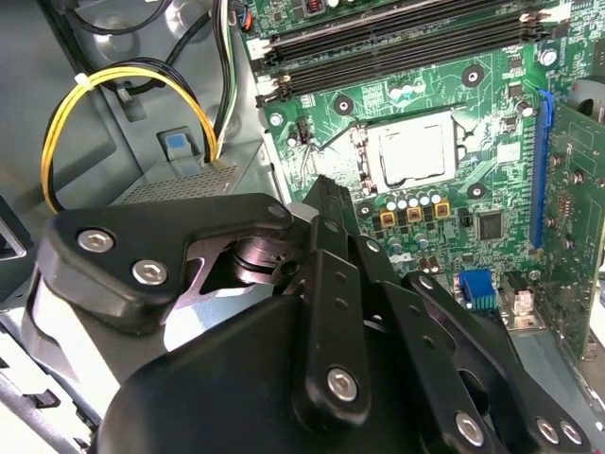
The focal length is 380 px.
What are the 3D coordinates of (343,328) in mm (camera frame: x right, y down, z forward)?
(9, 21, 77)

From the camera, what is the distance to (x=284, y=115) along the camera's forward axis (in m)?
0.239

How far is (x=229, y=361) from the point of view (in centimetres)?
6.5

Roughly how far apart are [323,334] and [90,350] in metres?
0.043

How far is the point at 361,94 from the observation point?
0.226 meters

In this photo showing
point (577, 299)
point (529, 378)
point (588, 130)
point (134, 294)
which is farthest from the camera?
point (577, 299)

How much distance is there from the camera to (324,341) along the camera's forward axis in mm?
71

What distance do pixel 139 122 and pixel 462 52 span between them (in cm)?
21.3

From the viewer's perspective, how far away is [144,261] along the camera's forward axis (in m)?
0.074

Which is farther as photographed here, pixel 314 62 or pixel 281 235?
pixel 314 62

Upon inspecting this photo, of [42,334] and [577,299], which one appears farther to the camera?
[577,299]

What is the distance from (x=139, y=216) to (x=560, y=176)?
0.222m

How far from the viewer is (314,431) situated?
0.061 meters

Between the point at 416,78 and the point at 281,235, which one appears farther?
the point at 416,78

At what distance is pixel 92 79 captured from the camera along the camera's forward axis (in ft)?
0.563

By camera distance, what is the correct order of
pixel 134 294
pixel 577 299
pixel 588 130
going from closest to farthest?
pixel 134 294 → pixel 588 130 → pixel 577 299

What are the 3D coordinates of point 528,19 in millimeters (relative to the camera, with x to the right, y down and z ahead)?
(117, -105, 190)

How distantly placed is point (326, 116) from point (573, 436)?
0.198 metres

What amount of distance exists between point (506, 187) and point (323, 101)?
5.26 inches

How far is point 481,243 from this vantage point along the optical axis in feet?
0.893

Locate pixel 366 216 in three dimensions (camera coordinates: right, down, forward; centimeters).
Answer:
(4.7, -0.6, 27.1)

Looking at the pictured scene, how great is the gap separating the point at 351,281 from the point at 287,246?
0.088 ft

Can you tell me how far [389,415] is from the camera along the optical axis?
0.070 metres
